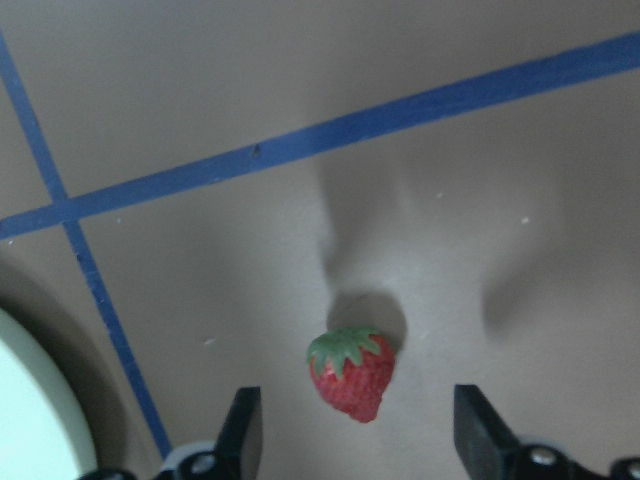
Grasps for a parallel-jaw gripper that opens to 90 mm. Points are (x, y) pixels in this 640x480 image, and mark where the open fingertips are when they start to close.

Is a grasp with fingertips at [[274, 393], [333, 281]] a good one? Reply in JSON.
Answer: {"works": false, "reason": "slips"}

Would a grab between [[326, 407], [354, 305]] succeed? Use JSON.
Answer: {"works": true}

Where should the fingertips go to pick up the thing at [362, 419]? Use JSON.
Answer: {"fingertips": [[339, 438], [366, 282]]}

